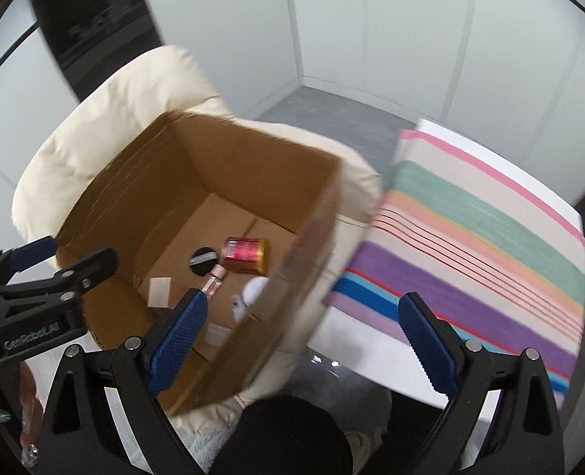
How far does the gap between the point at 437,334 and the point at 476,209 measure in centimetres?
40.3

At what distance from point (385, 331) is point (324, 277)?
133 mm

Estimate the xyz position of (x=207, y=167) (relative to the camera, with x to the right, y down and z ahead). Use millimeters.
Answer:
(-150, -121, 397)

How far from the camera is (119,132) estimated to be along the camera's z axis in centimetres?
35.9

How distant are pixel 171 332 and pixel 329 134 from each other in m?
1.180

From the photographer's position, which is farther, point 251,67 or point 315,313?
point 251,67

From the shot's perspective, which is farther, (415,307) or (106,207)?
(106,207)

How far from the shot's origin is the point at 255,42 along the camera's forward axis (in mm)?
892

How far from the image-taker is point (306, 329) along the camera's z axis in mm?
365

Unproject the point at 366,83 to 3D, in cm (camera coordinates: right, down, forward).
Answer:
(39.2, -81.6, 106.9)

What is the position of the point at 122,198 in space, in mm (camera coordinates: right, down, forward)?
(-273, -58, 319)

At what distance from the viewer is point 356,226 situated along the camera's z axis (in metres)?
0.415

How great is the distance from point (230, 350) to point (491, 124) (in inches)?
50.46

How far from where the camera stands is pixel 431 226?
35.2 cm

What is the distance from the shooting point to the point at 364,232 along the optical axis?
409 millimetres

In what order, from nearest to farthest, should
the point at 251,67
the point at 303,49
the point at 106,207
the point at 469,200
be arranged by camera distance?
the point at 106,207 < the point at 469,200 < the point at 251,67 < the point at 303,49

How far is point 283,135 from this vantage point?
38.6 cm

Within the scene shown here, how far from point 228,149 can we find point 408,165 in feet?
1.062

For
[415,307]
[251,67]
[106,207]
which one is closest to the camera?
[415,307]

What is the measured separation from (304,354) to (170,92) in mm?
543

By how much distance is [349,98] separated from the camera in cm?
122.9

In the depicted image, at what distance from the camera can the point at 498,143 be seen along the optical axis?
79.2 cm

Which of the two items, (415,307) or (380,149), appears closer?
(415,307)
